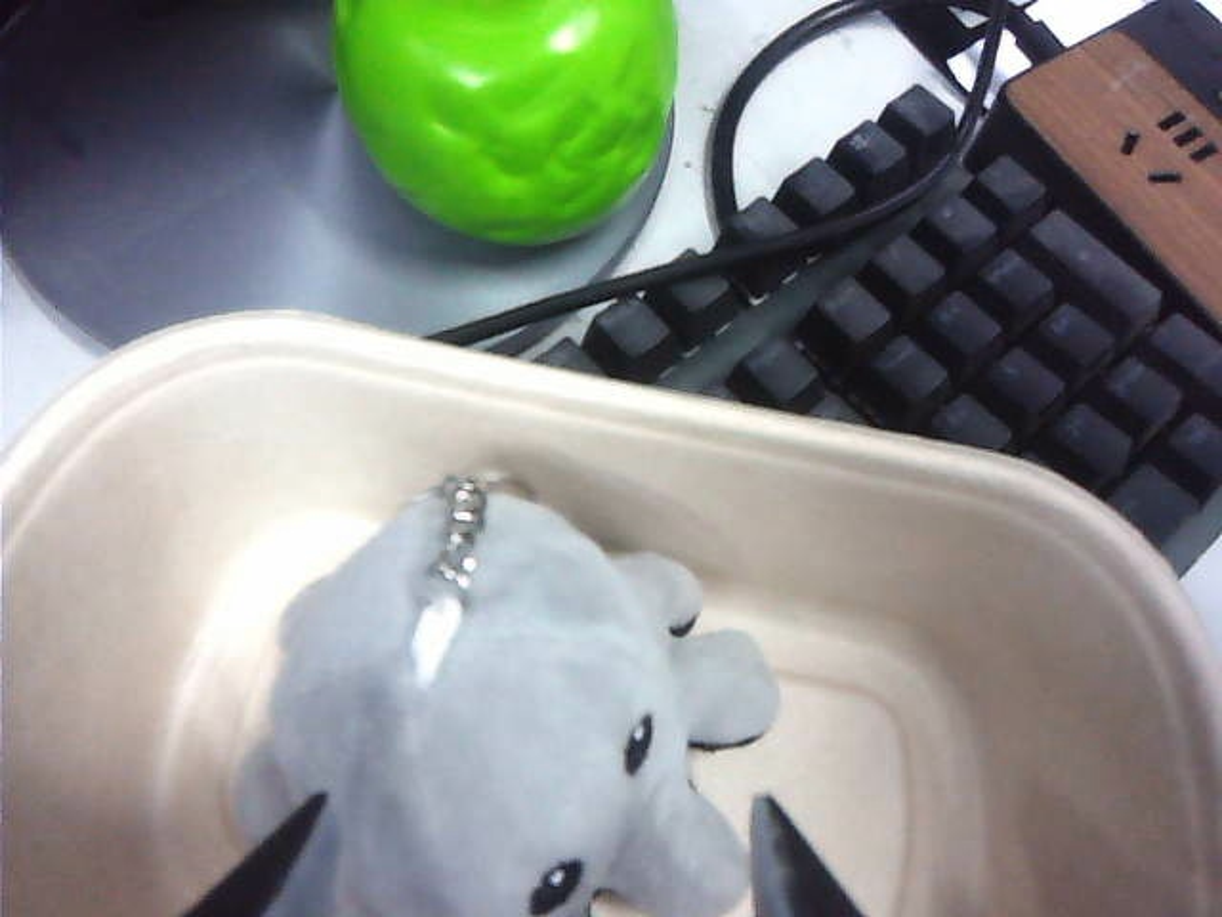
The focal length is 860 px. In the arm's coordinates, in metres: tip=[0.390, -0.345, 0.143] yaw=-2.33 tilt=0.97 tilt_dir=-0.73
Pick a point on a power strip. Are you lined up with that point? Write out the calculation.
Power strip: at (1127, 134)
Spot straight below the gripper: (555, 819)
Gap right in the picture ≈ 0.141 m
Gap up in the picture ≈ 0.182 m
Picture right, in the arm's axes = (cos(yaw), sin(yaw)) = (cos(-2.33), sin(-2.33)) = (-0.688, -0.725)
Picture up, in the arm's axes = (-sin(yaw), cos(yaw)) = (0.725, -0.688)
Move = gap right × picture right + gap up × picture up = 0.141 × (-0.688, -0.725) + 0.182 × (0.725, -0.688) = (0.035, -0.227) m
Goal = tip + move = (0.390, -0.345) + (0.035, -0.227) = (0.425, -0.572) m
Distance to move = √(0.035² + (-0.227)²) = 0.230 m
Lined up (within 0.02 m)? 0.230 ≥ 0.02, so no
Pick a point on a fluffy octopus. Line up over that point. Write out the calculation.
Fluffy octopus: at (497, 707)
Spot straight below the gripper: (555, 819)
Gap right in the picture ≈ -0.007 m
Gap up in the picture ≈ 0.011 m
Picture right, in the arm's axes = (cos(yaw), sin(yaw)) = (cos(-2.33), sin(-2.33)) = (-0.688, -0.725)
Picture up, in the arm's axes = (-sin(yaw), cos(yaw)) = (0.725, -0.688)
Move = gap right × picture right + gap up × picture up = -0.007 × (-0.688, -0.725) + 0.011 × (0.725, -0.688) = (0.013, -0.002) m
Goal = tip + move = (0.390, -0.345) + (0.013, -0.002) = (0.403, -0.347) m
Distance to move = √(0.013² + (-0.002)²) = 0.013 m
Lined up already (within 0.02 m)? 0.013 < 0.02, so yes
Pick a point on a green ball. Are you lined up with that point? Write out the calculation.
Green ball: at (506, 106)
Spot straight below the gripper: (555, 819)
Gap right in the picture ≈ -0.020 m
Gap up in the picture ≈ 0.138 m
Picture right, in the arm's axes = (cos(yaw), sin(yaw)) = (cos(-2.33), sin(-2.33)) = (-0.688, -0.725)
Picture up, in the arm's axes = (-sin(yaw), cos(yaw)) = (0.725, -0.688)
Move = gap right × picture right + gap up × picture up = -0.020 × (-0.688, -0.725) + 0.138 × (0.725, -0.688) = (0.114, -0.080) m
Goal = tip + move = (0.390, -0.345) + (0.114, -0.080) = (0.504, -0.425) m
Distance to move = √(0.114² + (-0.080)²) = 0.139 m
Lined up (within 0.02 m)? 0.139 ≥ 0.02, so no
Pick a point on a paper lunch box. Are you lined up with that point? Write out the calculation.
Paper lunch box: at (762, 419)
Spot straight below the gripper: (555, 819)
Gap right in the picture ≈ 0.029 m
Gap up in the picture ≈ 0.059 m
Picture right, in the arm's axes = (cos(yaw), sin(yaw)) = (cos(-2.33), sin(-2.33)) = (-0.688, -0.725)
Picture up, in the arm's axes = (-sin(yaw), cos(yaw)) = (0.725, -0.688)
Move = gap right × picture right + gap up × picture up = 0.029 × (-0.688, -0.725) + 0.059 × (0.725, -0.688) = (0.023, -0.062) m
Goal = tip + move = (0.390, -0.345) + (0.023, -0.062) = (0.413, -0.407) m
Distance to move = √(0.023² + (-0.062)²) = 0.066 m
Lined up (within 0.02 m)? 0.066 ≥ 0.02, so no
